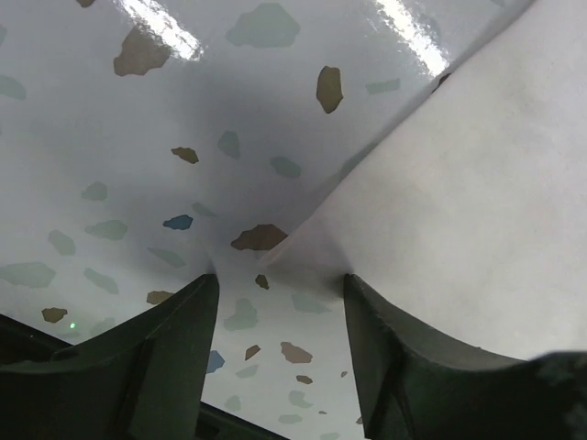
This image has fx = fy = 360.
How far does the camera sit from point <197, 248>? 6 in.
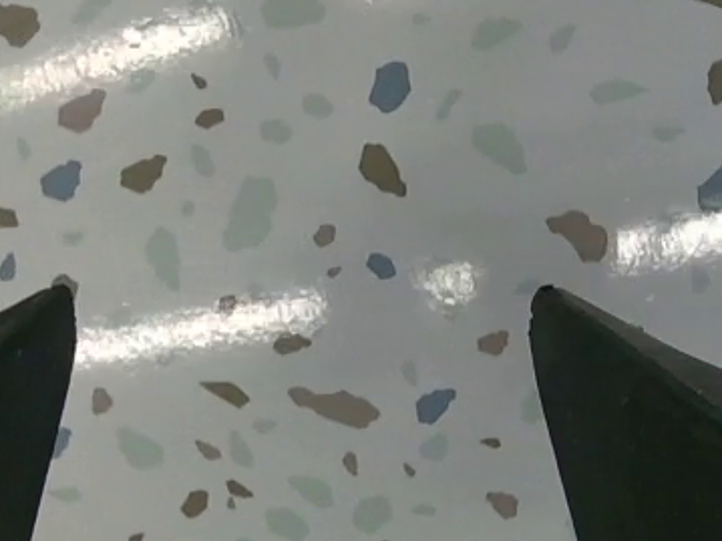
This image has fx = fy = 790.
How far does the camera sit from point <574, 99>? 9 in.
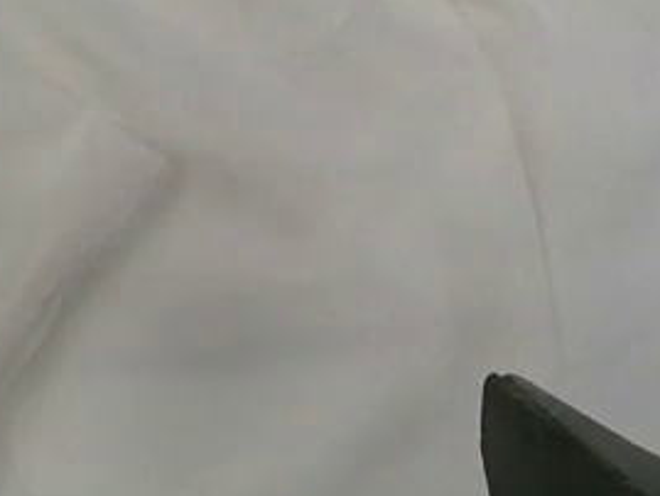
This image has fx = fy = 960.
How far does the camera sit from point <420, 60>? 10 in.
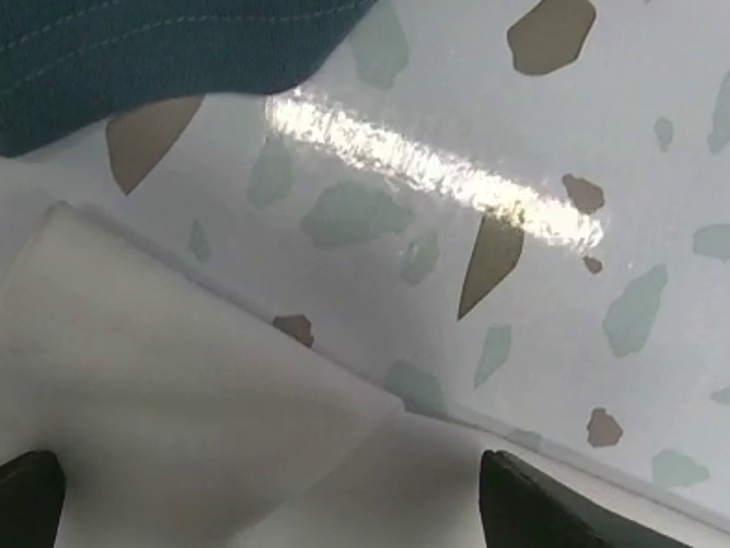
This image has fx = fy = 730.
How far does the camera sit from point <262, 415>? 6 in.
